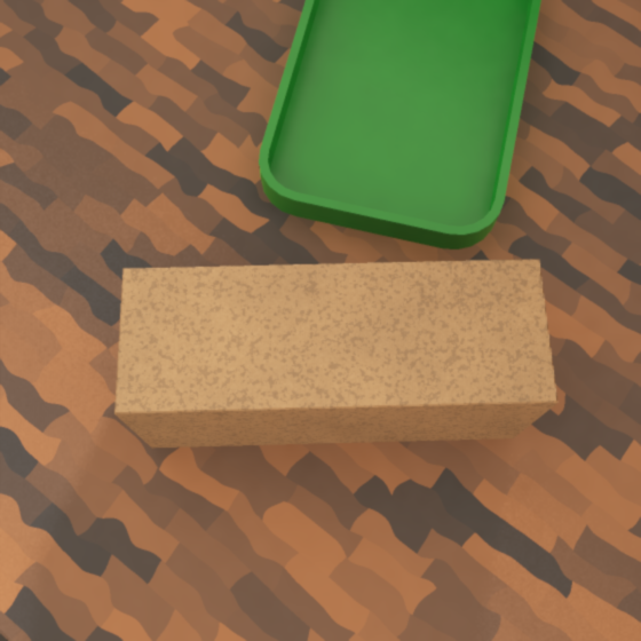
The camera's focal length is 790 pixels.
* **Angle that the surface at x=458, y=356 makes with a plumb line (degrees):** 90
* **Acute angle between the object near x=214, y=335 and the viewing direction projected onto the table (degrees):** 88
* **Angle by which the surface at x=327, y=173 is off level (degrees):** 0
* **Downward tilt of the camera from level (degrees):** 71
